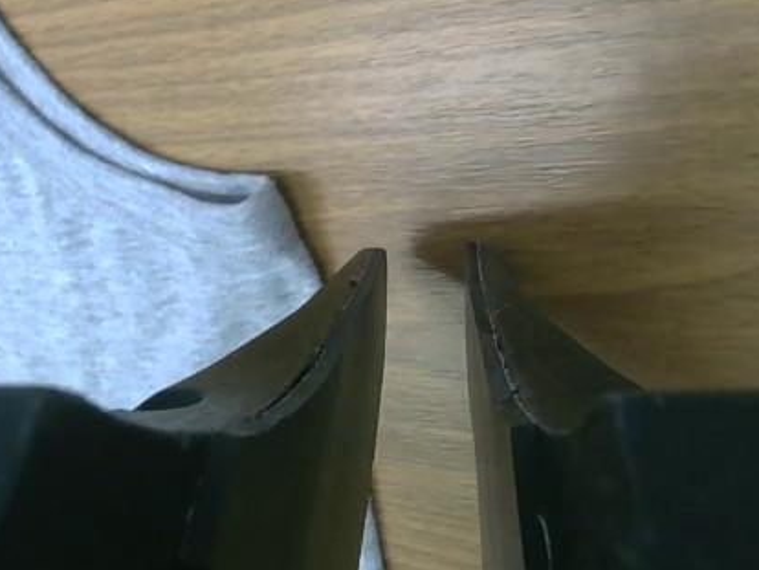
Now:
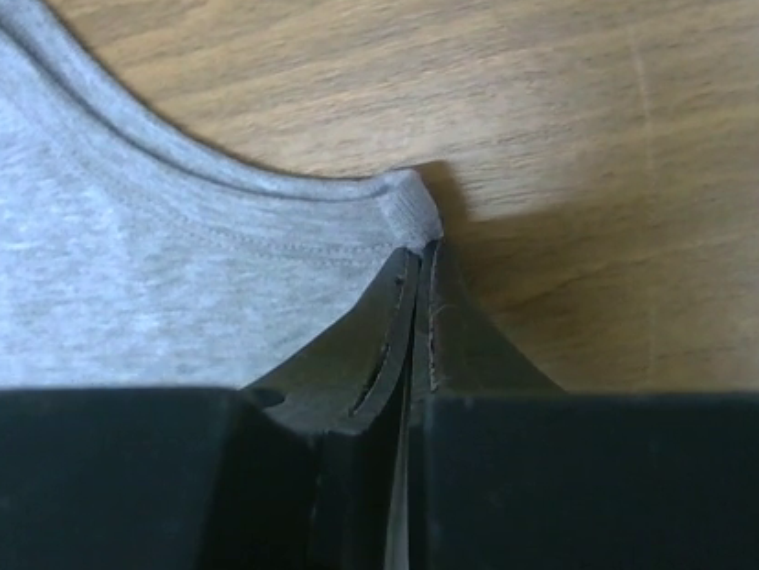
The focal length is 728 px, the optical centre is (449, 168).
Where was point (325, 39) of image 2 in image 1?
out of view
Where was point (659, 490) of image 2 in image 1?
on the gripper
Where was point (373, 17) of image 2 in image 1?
out of view
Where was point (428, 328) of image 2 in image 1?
on the gripper
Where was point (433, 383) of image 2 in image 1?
on the gripper
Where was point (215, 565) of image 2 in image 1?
on the gripper
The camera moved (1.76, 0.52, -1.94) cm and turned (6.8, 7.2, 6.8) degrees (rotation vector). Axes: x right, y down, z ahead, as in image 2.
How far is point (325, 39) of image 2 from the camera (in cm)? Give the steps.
Match in image 1: out of view, so can't triangulate
Depth by eye ≈ 15.8 cm
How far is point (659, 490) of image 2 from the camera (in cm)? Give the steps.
Match in image 1: it moves with the camera, so can't triangulate
Depth by eye ≈ 3.1 cm
